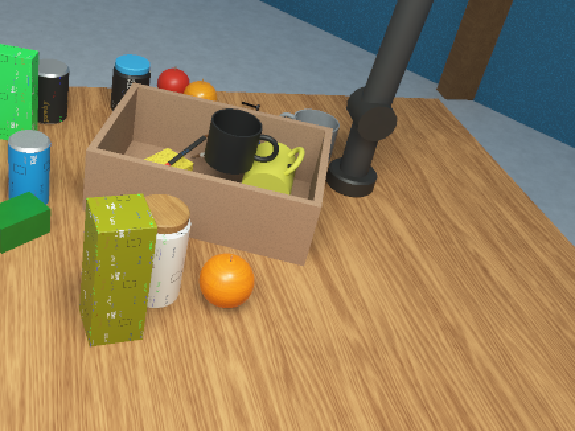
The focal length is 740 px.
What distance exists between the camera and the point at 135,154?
53.86 inches

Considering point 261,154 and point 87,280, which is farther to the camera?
point 261,154

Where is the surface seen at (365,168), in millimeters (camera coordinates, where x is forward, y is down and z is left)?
(1395, -88, -143)

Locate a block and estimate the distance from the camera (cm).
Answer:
[15, 221], 107.2 cm

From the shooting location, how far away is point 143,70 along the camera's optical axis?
1.422m

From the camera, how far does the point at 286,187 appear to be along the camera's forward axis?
125.5cm

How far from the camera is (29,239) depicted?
3.650 feet

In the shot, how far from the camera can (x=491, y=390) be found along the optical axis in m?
1.081

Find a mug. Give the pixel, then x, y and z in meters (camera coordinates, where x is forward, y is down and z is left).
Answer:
(231,147), at (1.210, -0.113, 0.092)

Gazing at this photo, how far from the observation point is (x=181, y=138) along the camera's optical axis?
138.8cm

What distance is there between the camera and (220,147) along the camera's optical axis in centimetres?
121.6

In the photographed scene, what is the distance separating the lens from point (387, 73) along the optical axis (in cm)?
127.9

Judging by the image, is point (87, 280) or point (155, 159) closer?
point (87, 280)

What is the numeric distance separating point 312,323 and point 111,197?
1.213ft

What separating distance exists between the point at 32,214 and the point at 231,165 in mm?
339

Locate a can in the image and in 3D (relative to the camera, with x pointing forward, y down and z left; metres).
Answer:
(29,164), at (1.114, -0.080, 0.403)

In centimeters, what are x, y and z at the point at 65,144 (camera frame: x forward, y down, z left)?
(134.9, -13.4, 41.9)

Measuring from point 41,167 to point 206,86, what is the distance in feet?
1.577

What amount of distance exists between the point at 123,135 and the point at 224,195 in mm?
282
